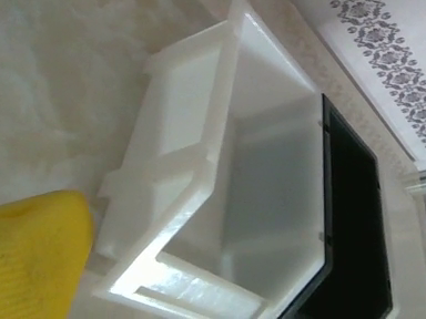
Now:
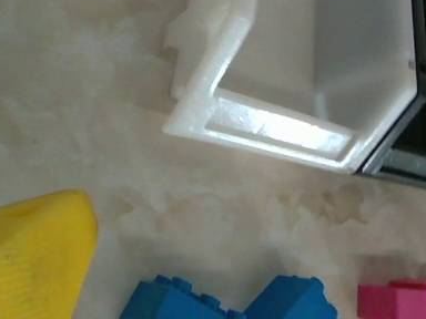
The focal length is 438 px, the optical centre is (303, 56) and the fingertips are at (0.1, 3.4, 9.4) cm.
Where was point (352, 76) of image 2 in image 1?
[263, 241]
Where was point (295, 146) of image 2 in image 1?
[210, 313]
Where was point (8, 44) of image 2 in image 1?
out of view
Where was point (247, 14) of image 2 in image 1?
[209, 185]
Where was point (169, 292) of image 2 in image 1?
out of view
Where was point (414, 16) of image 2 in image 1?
[324, 191]
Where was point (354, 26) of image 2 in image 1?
[269, 191]
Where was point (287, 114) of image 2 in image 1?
[213, 281]
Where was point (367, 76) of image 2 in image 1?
[279, 244]
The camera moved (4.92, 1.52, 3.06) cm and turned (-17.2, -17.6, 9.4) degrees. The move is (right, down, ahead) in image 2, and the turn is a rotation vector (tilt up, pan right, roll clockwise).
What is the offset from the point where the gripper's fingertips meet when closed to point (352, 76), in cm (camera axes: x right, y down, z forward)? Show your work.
In image 1: (263, 241)
Lens distortion: small
With the camera's turn undone = (263, 241) rotated by (17.2, 17.6, -9.4) degrees = (417, 95)
Parallax in x = 417 - 352 = 65 px
Pixels from centre = 417 - 303 = 114 px
Depth = (focal length · move right - pixels from centre · move ahead) / parallax = (438 · 4.92 - 114 · 3.06) / 65 = (2154.96 - 348.84) / 65 = 1806.12 / 65 = 27.8 cm
Right of the camera = (x - centre x) · depth / focal length = (352 - 303) · 27.8 / 438 = 3.1 cm
Down from the camera = (y - centre y) · depth / focal length = (76 - 56) · 27.8 / 438 = 1.3 cm
Offset = (right, down, depth) - fingertips = (3.1, 1.3, 27.8) - (0.1, 3.4, 9.4) = (3.0, -2.1, 18.4) cm
Between the fingers? no
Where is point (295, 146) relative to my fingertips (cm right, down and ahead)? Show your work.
In image 1: (210, 313)
Lens distortion: small
With the camera's turn undone = (210, 313) rotated by (17.2, 17.6, -9.4) degrees = (377, 157)
Parallax in x = 377 - 295 = 82 px
Pixels from centre = 377 - 303 = 74 px
Depth = (focal length · move right - pixels from centre · move ahead) / parallax = (438 · 4.92 - 74 · 3.06) / 82 = (2154.96 - 226.44) / 82 = 1928.52 / 82 = 23.5 cm
Right of the camera = (x - centre x) · depth / focal length = (295 - 303) · 23.5 / 438 = -0.4 cm
Down from the camera = (y - centre y) · depth / focal length = (146 - 56) · 23.5 / 438 = 4.8 cm
Offset = (right, down, depth) - fingertips = (-0.4, 4.8, 23.5) - (0.1, 3.4, 9.4) = (-0.5, 1.4, 14.1) cm
Between the fingers? no
